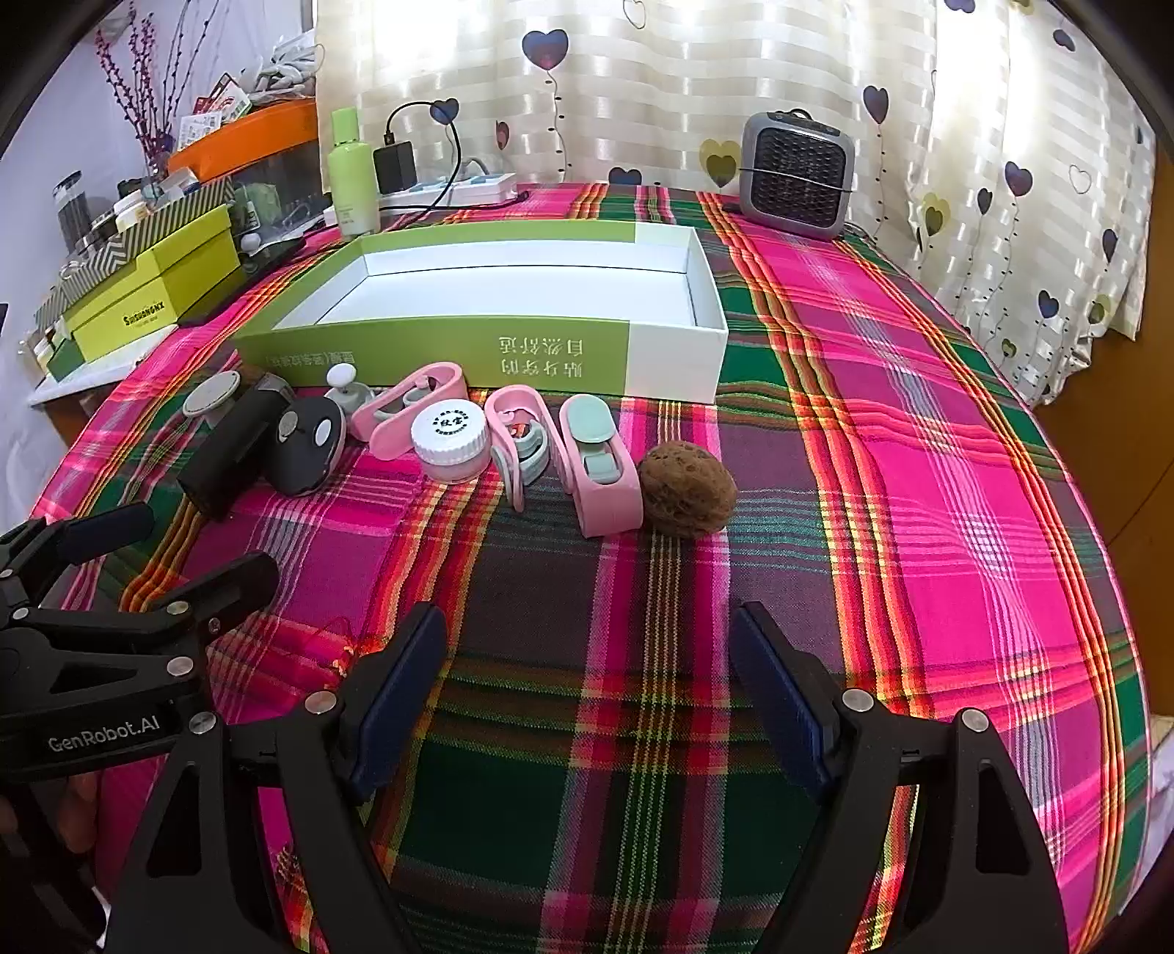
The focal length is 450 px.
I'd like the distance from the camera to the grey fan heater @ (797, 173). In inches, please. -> Measured from the camera, the grey fan heater @ (797, 173) is 13.0 inches away.
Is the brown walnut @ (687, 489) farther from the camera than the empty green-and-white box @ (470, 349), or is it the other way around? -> Measured from the camera, the farther of the brown walnut @ (687, 489) and the empty green-and-white box @ (470, 349) is the empty green-and-white box.
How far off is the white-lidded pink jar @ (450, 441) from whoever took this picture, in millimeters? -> In this image, the depth of the white-lidded pink jar @ (450, 441) is roughly 144 millimeters.
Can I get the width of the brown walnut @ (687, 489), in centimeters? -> The brown walnut @ (687, 489) is roughly 2.8 centimeters across.
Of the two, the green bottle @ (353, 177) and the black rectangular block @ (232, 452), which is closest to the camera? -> Measured from the camera, the closer of the green bottle @ (353, 177) and the black rectangular block @ (232, 452) is the black rectangular block.
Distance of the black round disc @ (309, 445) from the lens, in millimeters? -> Looking through the camera, the black round disc @ (309, 445) is about 145 millimeters away.
